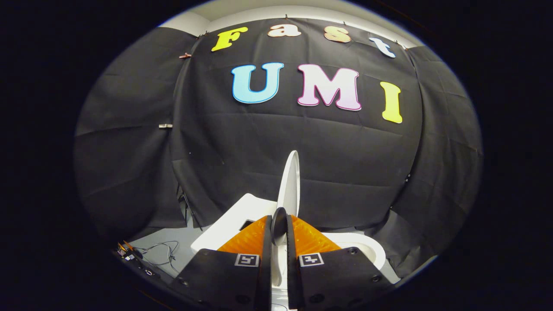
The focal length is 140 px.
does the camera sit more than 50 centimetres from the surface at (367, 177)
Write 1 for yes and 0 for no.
1
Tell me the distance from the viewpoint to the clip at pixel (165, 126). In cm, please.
Depth: 71.8 centimetres.
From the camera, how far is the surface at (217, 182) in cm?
It's 89.7 centimetres away.
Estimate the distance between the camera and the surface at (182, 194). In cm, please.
The camera is 97.1 centimetres from the surface at (182, 194).
